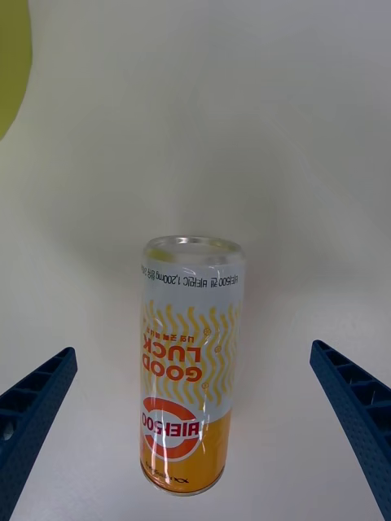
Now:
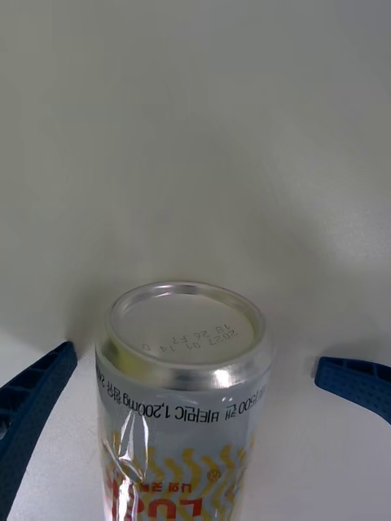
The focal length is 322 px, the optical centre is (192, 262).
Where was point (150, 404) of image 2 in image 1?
[170, 275]
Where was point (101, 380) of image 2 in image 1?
[144, 272]
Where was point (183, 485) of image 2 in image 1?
[189, 337]
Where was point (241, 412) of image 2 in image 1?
[220, 285]
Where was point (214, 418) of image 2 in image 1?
[204, 285]
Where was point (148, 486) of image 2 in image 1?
[168, 336]
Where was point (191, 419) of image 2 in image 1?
[191, 285]
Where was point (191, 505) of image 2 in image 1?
[194, 352]
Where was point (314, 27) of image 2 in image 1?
[263, 86]
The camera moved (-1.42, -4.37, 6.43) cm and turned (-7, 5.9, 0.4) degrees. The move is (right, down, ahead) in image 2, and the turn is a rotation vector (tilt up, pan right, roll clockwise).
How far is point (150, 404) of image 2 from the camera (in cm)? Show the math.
In image 1: (170, 275)
Lens distortion: small
Corrected for the turn = (170, 275) rotated by (7, -5.9, -0.4) degrees = (136, 236)
Parallax in y = 236 - 404 = -168 px
Pixels from centre = 236 - 262 = -26 px
Depth = (focal length * move down - pixels from centre * move ahead) / parallax = (322 * (-4.37) - (-26) * 6.43) / (-168) = (-1407.14 - (-167.18)) / (-168) = -1239.96 / (-168) = 7.4 cm
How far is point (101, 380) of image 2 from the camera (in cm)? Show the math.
In image 1: (144, 272)
Lens distortion: small
Corrected for the turn = (144, 272) rotated by (7, -5.9, -0.4) degrees = (109, 233)
Parallax in y = 233 - 380 = -147 px
Pixels from centre = 233 - 262 = -29 px
Depth = (focal length * move down - pixels from centre * move ahead) / parallax = (322 * (-4.37) - (-29) * 6.43) / (-147) = (-1407.14 - (-186.47)) / (-147) = -1220.67 / (-147) = 8.3 cm
